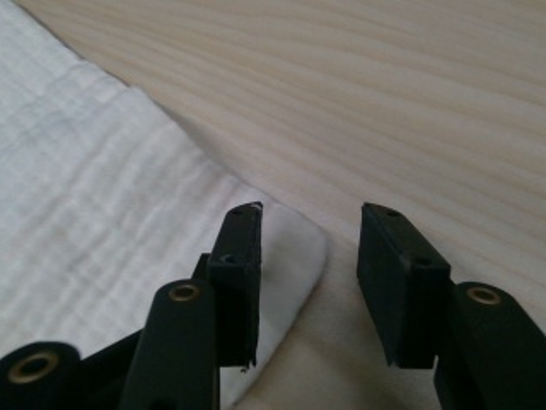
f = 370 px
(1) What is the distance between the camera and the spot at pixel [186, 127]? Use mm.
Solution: about 147 millimeters
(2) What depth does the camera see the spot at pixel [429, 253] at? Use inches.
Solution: about 2.9 inches
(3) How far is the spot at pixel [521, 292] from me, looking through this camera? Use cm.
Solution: about 10.7 centimeters
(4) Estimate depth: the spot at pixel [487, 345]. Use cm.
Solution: about 5.6 centimeters
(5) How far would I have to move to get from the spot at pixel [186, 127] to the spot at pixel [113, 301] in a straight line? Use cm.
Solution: about 7.0 centimeters
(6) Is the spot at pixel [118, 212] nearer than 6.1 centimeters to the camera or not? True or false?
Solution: false
